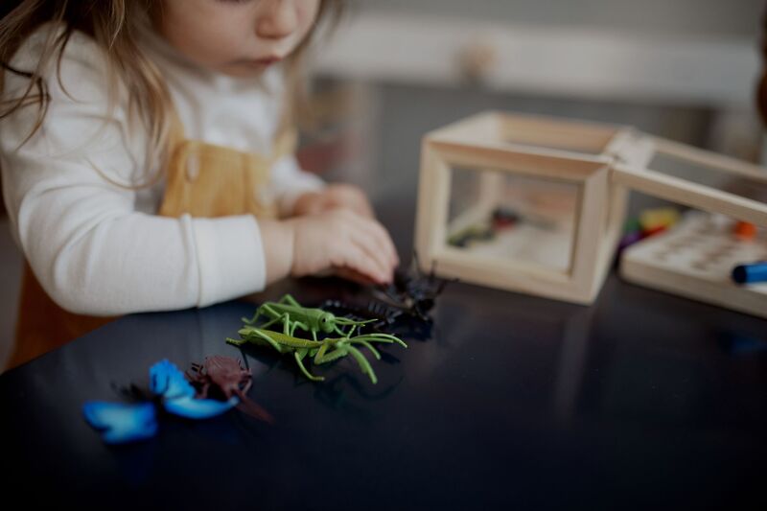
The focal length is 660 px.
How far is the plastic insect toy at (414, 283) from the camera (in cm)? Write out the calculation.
Edges: (387, 320), (439, 277)
True span ≈ 6.1 cm
Span in pixels = √((439 − 387)² + (320 − 277)²) = 67 px
Distance from the camera = focal length × true span / span in pixels = 660 × 6.1 / 67 = 60.1 cm
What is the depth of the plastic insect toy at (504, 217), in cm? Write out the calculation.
Edges: (490, 218), (521, 218)
True span ≈ 3.8 cm
Span in pixels = 521 − 490 = 31 px
Distance from the camera = focal length × true span / span in pixels = 660 × 3.8 / 31 = 80.9 cm
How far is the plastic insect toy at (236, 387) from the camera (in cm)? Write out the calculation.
Edges: (185, 371), (272, 422)
True span ≈ 6.5 cm
Span in pixels = √((272 − 185)² + (422 − 371)²) = 101 px
Distance from the camera = focal length × true span / span in pixels = 660 × 6.5 / 101 = 42.5 cm
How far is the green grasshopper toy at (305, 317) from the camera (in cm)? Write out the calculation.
Edges: (244, 319), (368, 321)
True span ≈ 9.6 cm
Span in pixels = √((368 − 244)² + (321 − 319)²) = 124 px
Distance from the camera = focal length × true span / span in pixels = 660 × 9.6 / 124 = 51.1 cm
